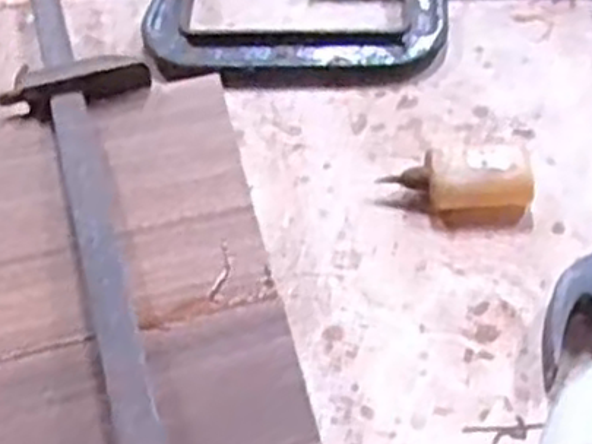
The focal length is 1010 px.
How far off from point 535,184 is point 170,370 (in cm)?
30.0

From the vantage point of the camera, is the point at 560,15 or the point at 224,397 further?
the point at 560,15

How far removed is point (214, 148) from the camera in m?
0.638

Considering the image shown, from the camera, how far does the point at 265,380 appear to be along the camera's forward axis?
544 mm

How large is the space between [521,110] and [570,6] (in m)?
0.120

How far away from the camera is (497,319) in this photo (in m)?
0.642

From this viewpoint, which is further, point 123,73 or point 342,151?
point 342,151

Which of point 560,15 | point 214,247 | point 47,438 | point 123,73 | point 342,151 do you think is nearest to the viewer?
point 47,438

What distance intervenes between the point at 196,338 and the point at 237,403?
46 mm

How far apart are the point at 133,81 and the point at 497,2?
0.319 metres

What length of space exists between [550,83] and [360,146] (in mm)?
156

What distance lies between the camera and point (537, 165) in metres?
0.712

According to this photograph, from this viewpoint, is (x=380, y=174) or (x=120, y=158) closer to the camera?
(x=120, y=158)

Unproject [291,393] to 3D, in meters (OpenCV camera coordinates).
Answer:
(-0.002, 0.092, 0.540)

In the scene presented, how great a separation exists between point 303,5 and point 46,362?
0.399m

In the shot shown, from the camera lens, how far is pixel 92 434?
524mm

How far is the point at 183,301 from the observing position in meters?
0.576

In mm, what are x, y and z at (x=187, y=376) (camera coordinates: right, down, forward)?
(-58, 83, 543)

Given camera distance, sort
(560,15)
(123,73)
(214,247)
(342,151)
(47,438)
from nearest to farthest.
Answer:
(47,438)
(214,247)
(123,73)
(342,151)
(560,15)

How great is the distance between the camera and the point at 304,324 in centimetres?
64.4

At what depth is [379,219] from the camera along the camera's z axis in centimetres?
69.1

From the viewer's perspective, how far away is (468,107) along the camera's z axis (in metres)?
0.748

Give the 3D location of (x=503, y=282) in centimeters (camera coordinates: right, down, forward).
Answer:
(13.6, 4.0, 65.7)
